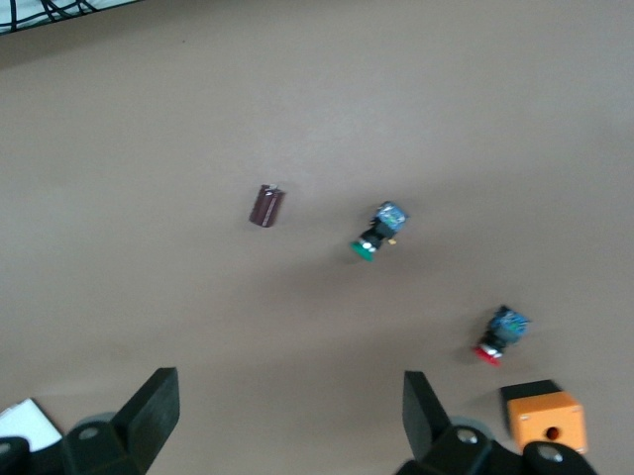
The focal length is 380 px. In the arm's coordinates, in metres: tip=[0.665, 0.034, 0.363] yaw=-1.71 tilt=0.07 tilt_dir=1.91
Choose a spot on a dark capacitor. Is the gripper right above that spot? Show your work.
Dark capacitor: at (269, 200)
Going straight down, the gripper lands at: (325, 243)
Error right in the image ≈ -0.070 m
Error up in the image ≈ 0.061 m
Image right, in the arm's axes = (cos(yaw), sin(yaw)) = (cos(-1.71), sin(-1.71)) = (-0.139, -0.990)
Image up, in the arm's axes = (-sin(yaw), cos(yaw)) = (0.990, -0.139)
Move = error right * image right + error up * image up = -0.070 * (-0.139, -0.990) + 0.061 * (0.990, -0.139) = (0.070, 0.061) m
Target = tip + move = (0.665, 0.034) + (0.070, 0.061) = (0.735, 0.095) m
Distance to move = sqrt(0.070^2 + 0.061^2) = 0.093 m
Lined up (within 0.02 m)? 0.093 >= 0.02, so no
